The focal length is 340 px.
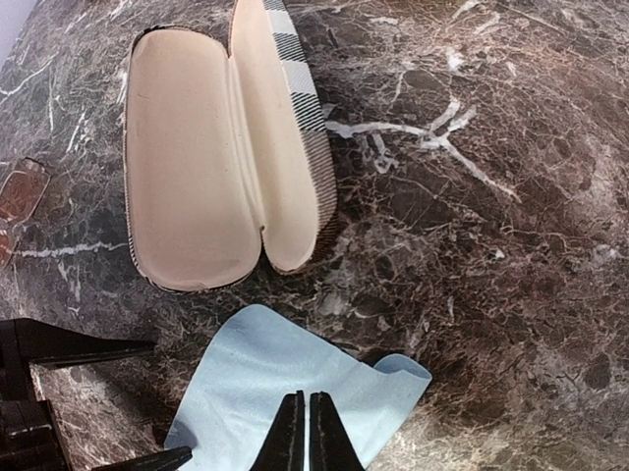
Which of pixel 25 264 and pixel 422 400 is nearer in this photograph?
pixel 422 400

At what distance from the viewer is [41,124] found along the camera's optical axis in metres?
0.270

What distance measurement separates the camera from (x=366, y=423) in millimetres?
135

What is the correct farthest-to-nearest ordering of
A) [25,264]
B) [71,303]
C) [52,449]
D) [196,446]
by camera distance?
[25,264]
[71,303]
[196,446]
[52,449]

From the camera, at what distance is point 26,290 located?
242mm

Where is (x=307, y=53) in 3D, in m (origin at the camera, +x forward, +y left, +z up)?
(0.173, -0.001, 0.104)

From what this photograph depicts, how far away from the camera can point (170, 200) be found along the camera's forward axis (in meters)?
0.140

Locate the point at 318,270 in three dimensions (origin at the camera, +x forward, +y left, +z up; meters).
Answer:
(0.155, -0.006, -0.016)

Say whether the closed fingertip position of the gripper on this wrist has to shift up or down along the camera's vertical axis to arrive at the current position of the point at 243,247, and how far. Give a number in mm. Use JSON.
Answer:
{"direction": "up", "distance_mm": 47}

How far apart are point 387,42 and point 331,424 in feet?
0.580

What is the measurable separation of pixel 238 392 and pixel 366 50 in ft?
0.630

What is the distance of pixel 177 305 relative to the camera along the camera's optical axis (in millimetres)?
178

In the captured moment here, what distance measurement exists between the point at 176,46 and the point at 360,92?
109mm

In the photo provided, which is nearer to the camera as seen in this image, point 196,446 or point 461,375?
point 461,375

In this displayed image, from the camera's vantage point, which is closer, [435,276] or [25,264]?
[435,276]

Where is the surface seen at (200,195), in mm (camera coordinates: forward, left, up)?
(148, 47, 18)

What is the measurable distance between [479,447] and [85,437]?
27.4cm

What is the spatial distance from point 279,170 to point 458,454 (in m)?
0.160

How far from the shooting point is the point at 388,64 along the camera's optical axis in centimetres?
15.6

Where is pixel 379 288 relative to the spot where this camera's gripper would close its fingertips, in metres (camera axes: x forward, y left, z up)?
(0.051, -0.032, 0.029)

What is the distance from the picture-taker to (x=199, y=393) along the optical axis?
16.4cm

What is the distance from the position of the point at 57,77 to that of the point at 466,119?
15.61 inches

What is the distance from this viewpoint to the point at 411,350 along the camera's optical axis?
0.137 metres

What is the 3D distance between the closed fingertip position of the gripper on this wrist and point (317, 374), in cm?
5.5

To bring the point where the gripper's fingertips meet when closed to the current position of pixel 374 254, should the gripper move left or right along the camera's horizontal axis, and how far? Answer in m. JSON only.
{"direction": "right", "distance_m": 0.031}

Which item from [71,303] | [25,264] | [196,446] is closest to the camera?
[196,446]

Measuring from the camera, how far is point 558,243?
120 millimetres
